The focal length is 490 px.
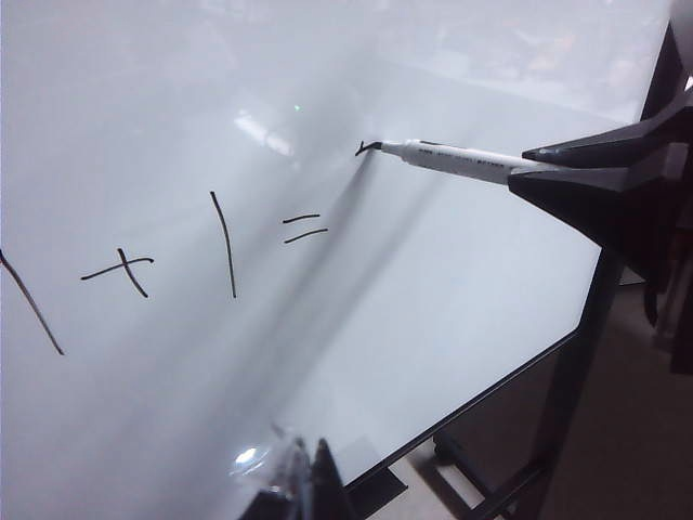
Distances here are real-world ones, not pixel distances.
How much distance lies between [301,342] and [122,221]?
15.6 centimetres

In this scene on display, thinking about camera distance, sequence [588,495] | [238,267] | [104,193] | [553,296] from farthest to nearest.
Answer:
[588,495], [553,296], [238,267], [104,193]

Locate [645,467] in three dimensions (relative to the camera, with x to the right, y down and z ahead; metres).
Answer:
(0.706, 0.502, 1.199)

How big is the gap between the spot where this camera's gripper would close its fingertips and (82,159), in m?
0.18

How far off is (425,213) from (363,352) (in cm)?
12.4

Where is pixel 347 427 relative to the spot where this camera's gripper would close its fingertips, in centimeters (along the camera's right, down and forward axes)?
(0.2, 11.0, 34.4)

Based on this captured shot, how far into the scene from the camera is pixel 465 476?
1.20 m

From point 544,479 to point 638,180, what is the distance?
2.800ft

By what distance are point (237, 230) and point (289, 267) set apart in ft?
0.16

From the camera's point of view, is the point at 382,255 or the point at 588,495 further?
the point at 588,495

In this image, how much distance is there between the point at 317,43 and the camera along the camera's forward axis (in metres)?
0.25

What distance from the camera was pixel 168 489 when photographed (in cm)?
34.1

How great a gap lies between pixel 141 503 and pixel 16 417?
0.390 ft

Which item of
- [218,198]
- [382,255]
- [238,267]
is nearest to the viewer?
[218,198]

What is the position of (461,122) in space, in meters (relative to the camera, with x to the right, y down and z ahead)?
(0.073, -0.095, 0.339)

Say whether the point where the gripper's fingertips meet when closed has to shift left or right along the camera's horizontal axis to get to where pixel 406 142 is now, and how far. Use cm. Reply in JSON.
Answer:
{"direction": "right", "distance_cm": 4.0}

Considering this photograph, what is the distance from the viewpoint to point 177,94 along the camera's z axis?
225 mm

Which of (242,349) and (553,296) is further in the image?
(553,296)

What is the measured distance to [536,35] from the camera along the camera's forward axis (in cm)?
34.1

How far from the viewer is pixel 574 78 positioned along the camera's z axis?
386 millimetres

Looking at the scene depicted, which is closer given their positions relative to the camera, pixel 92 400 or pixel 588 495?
pixel 92 400

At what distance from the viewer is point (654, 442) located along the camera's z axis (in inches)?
49.17

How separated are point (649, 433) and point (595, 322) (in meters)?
0.85

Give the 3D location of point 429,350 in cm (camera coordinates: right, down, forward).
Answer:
(6.9, 8.3, 45.8)

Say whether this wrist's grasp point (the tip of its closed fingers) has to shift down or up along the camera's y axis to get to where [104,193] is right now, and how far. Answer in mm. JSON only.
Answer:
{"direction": "up", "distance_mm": 69}

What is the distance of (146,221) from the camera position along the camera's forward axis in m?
0.24

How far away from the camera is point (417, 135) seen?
32.2 cm
